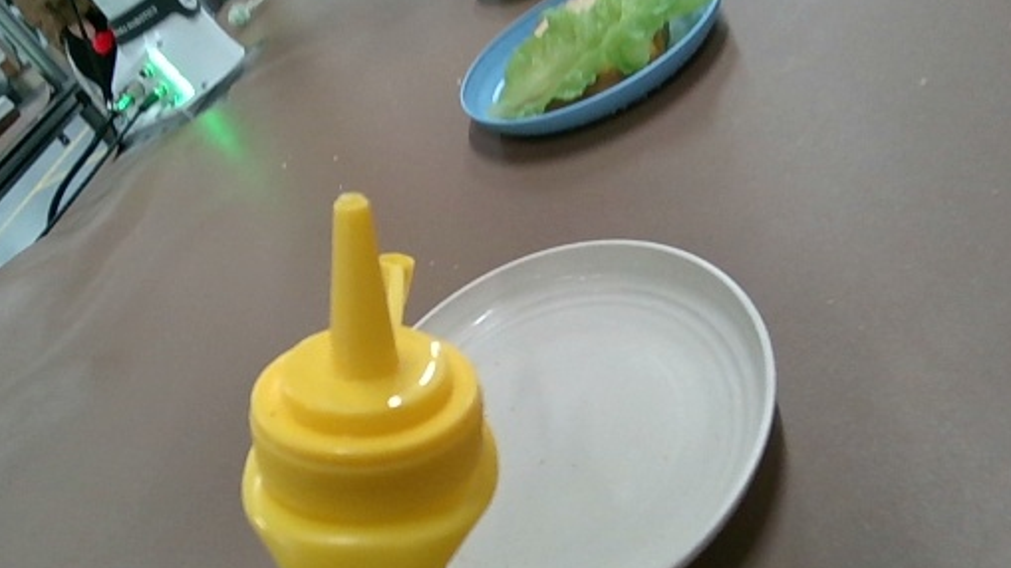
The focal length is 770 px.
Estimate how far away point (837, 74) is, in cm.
42.0
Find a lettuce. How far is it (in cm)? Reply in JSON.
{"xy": [555, 64], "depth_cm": 51.5}
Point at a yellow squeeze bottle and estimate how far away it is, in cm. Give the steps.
Location: (370, 475)
Endpoints: (253, 448), (469, 526)
Apparent size = √((469 - 253)² + (526 - 448)²) = 230 px
Real size ≈ 3.6 cm
Depth = focal length × real size / apparent size = 770 × 3.6 / 230 = 12.1 cm
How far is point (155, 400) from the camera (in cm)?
54.6
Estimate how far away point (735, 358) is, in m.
0.303
